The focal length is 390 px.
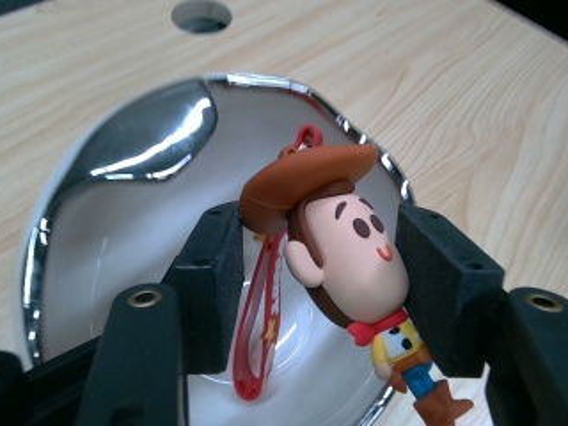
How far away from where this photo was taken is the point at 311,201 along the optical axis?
10.6 centimetres

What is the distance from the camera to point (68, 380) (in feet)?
0.215

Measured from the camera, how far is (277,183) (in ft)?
0.329

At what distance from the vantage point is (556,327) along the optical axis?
0.062 m

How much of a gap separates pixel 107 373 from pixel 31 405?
0.78 inches

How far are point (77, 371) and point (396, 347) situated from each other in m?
0.067

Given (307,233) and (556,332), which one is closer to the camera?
(556,332)

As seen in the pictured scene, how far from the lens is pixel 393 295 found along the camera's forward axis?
9.1cm

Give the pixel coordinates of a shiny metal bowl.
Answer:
[126,151]

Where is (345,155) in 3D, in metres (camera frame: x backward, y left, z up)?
(-0.098, -0.016, 0.015)

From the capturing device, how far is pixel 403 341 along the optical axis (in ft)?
0.299

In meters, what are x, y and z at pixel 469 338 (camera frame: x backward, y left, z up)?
(-0.076, -0.037, -0.025)

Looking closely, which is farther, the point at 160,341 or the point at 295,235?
the point at 295,235

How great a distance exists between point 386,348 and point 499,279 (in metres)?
0.032

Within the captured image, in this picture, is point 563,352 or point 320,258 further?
point 320,258

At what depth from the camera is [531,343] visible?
0.059m

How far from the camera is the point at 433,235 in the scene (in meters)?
0.086
